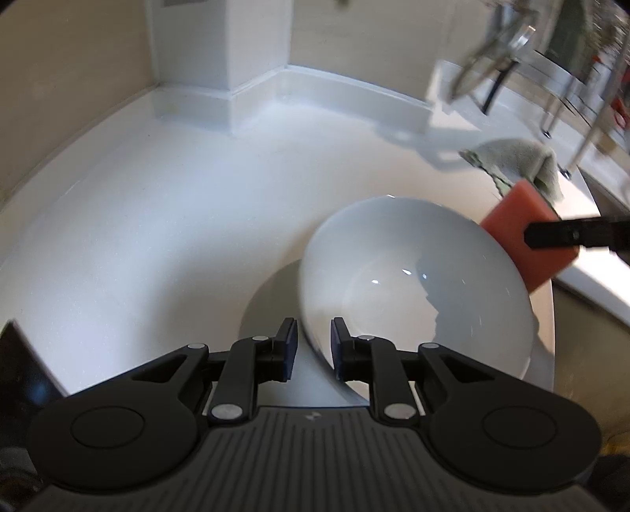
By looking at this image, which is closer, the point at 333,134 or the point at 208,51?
the point at 208,51

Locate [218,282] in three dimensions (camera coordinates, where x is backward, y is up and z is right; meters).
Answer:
(-0.220, -0.020, -0.080)

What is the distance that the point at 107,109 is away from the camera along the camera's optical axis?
0.887 ft

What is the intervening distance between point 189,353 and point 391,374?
2.48 inches

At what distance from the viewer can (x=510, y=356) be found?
139 millimetres

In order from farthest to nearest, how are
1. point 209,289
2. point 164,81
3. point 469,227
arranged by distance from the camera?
point 164,81, point 209,289, point 469,227

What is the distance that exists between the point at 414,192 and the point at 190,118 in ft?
1.066

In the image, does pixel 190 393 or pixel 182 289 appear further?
pixel 182 289

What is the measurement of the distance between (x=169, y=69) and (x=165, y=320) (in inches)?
13.79

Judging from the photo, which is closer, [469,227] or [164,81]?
[469,227]

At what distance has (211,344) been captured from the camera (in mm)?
189

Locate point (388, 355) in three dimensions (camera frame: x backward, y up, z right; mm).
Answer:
(-87, -31, 22)

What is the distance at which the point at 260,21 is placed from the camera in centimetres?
27.7

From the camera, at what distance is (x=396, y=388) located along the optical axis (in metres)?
0.067

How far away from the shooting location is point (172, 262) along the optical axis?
22.7cm

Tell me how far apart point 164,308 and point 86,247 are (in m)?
0.128

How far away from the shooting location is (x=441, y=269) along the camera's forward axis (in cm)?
19.1

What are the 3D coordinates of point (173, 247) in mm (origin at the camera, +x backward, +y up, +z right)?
(-236, 9, -130)

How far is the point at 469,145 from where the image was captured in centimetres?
40.3

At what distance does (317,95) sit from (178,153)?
0.227m

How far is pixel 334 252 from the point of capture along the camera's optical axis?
0.582 feet

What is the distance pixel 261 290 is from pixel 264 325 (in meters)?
0.029

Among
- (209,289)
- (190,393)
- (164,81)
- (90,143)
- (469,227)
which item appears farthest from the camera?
(164,81)
